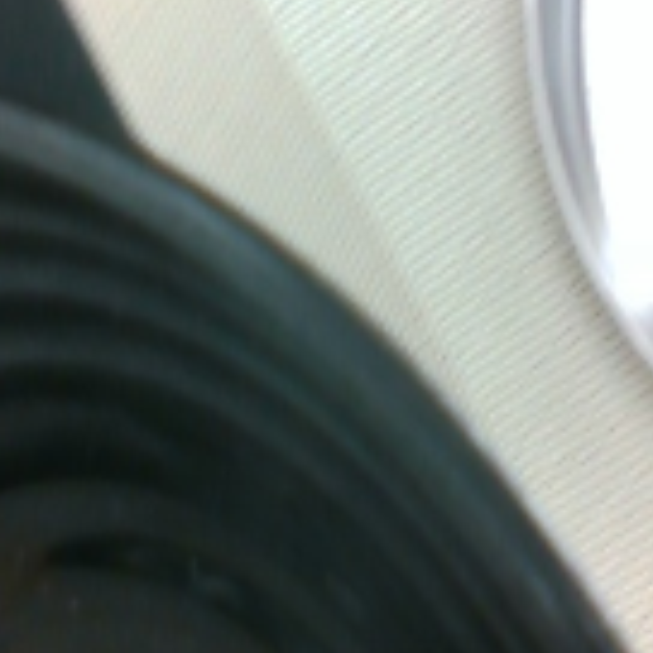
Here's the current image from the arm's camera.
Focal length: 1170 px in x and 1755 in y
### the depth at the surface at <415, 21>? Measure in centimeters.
32.0 centimeters

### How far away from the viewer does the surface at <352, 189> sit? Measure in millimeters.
322 millimeters

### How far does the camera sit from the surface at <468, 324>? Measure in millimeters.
317 millimeters

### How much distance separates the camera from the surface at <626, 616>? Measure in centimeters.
31.2 centimeters

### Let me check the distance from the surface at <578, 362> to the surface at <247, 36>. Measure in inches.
4.3 inches

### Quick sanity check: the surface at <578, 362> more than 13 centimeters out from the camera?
yep

